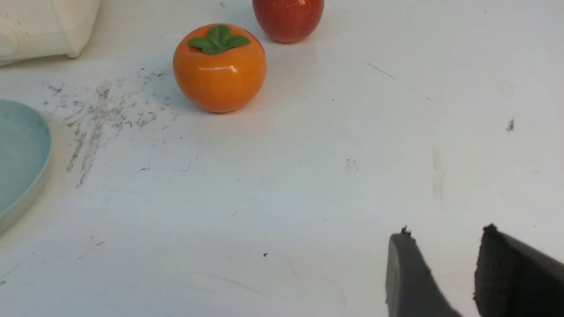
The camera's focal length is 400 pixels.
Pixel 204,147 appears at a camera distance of 337 millimetres.
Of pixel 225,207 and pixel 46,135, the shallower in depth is pixel 225,207.
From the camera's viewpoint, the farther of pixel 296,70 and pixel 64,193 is pixel 296,70.
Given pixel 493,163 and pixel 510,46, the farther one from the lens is pixel 510,46.
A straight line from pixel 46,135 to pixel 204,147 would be 133 millimetres long.
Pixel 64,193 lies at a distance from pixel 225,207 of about 123 millimetres.
